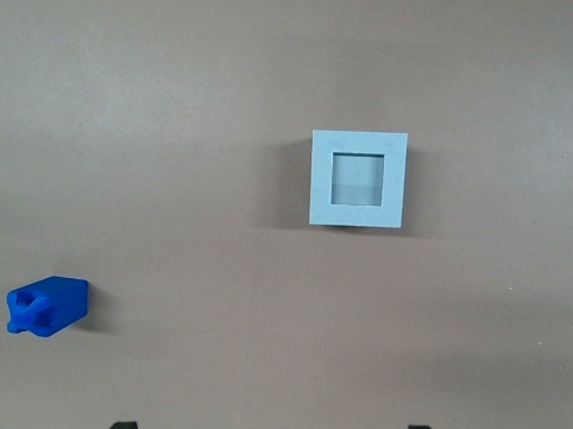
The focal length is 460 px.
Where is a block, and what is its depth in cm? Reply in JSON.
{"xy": [358, 165], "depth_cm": 45.2}
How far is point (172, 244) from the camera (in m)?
0.541
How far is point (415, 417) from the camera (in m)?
0.573
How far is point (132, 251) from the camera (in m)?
0.544
